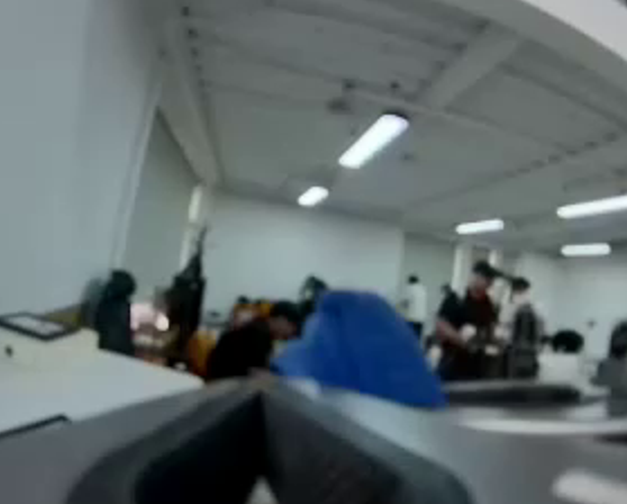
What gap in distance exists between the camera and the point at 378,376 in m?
0.143

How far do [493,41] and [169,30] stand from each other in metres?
1.933

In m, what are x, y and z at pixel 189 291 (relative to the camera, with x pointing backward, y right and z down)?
(-3.455, -1.298, 0.439)

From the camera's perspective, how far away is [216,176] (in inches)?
168.94

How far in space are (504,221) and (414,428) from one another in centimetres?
564.3

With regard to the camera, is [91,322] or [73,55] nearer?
[73,55]

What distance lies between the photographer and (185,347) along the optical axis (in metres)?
2.381

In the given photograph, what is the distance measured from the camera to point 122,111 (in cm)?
157.3

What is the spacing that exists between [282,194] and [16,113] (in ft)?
12.030

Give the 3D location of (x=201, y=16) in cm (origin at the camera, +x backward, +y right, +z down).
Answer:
(-184.8, -70.2, -155.9)

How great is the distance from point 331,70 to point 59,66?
194.0 centimetres

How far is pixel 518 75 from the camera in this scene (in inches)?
81.00

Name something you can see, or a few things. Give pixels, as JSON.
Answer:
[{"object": "thin dark strip", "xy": [30, 428]}]

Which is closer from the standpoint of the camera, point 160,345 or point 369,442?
point 369,442

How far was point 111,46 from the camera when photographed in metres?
1.242

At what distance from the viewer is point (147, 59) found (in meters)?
1.732

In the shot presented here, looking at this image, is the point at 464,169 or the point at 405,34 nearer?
the point at 405,34

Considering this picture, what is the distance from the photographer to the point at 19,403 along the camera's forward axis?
46.3cm
